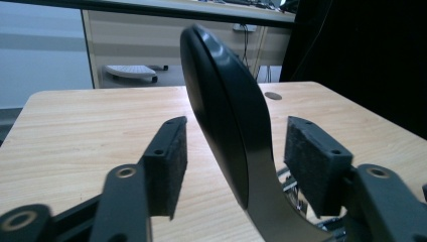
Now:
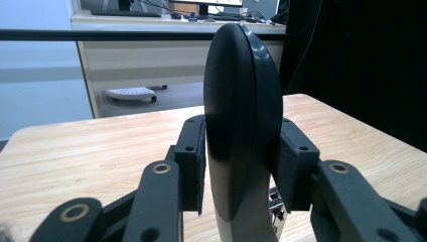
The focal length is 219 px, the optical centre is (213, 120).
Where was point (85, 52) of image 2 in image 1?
[89, 24]
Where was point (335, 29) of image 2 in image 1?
[346, 22]
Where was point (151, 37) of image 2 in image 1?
[161, 13]
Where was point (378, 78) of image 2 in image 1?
[383, 74]
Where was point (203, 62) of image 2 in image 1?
hidden
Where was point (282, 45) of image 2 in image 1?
[289, 34]
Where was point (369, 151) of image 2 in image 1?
[382, 140]
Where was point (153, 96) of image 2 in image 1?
[154, 76]
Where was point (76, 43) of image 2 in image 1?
[80, 13]
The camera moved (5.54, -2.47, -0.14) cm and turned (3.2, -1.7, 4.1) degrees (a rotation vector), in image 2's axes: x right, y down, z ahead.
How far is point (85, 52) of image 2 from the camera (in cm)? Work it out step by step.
Same point in image 1: (89, 24)
Lens distortion: small
Without the rotation = (89, 24) rotated by (-3.2, 1.7, -4.1) degrees = (94, 48)
Shift in x = 94 - 85 = 9 px, too small to triangulate
Estimated depth: about 124.8 cm
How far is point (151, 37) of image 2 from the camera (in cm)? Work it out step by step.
Same point in image 1: (161, 13)
Lens distortion: small
Without the rotation = (161, 13) rotated by (-3.2, 1.7, -4.1) degrees = (162, 32)
Shift in x = 162 - 151 = 11 px
Pixels from centre = 162 - 213 = -51 px
Depth = (focal length * move right - pixels from centre * move ahead) / shift = (219 * 5.54 - (-51) * (-0.14)) / 11 = (1213.26 - 7.14) / 11 = 1206.12 / 11 = 109.6 cm
